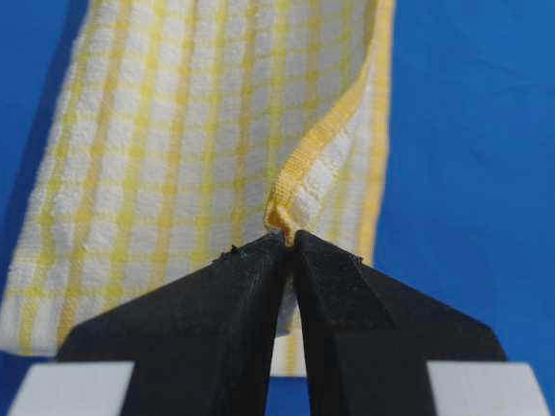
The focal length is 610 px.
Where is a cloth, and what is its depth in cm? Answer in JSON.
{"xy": [192, 100], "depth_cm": 24.8}
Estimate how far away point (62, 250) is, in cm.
20.5
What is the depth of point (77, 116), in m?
0.22
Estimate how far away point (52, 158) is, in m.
0.21
